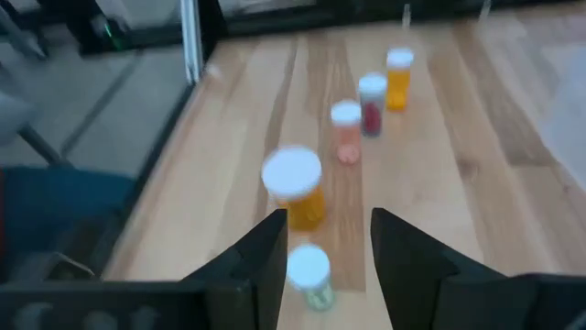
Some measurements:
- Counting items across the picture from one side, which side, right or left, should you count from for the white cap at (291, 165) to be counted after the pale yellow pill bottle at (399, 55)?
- Right.
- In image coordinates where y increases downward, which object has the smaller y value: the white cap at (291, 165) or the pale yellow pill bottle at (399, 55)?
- The pale yellow pill bottle.
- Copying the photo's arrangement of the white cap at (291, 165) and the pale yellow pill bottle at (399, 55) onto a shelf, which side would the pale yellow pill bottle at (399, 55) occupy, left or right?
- Right.
